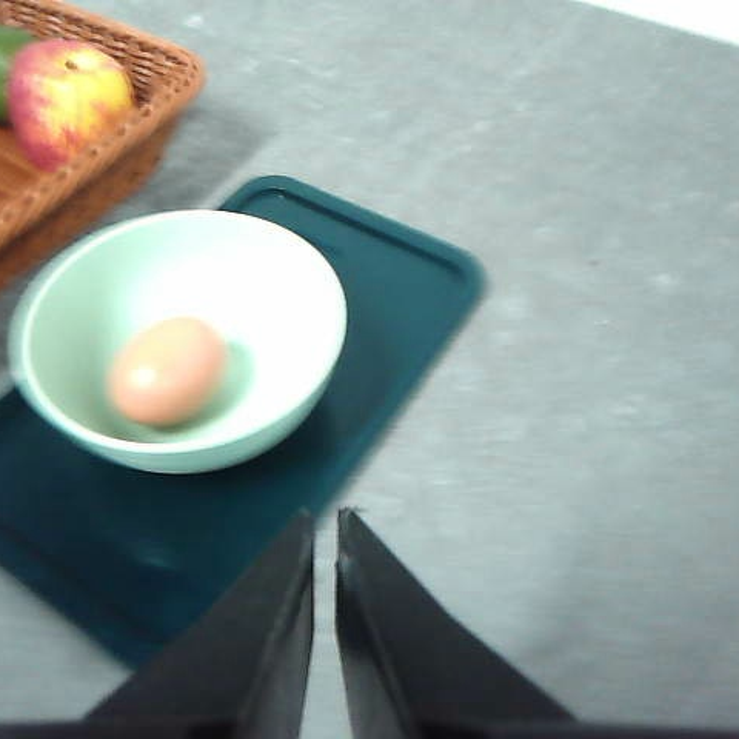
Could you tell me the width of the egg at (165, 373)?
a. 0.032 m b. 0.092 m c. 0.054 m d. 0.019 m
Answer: c.
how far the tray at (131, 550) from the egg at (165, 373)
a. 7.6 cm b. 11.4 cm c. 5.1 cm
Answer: a.
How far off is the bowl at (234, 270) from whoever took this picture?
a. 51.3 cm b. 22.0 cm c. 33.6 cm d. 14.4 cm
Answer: c.
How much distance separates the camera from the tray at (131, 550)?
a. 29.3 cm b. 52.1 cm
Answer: a.
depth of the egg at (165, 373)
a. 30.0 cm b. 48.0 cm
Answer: a.
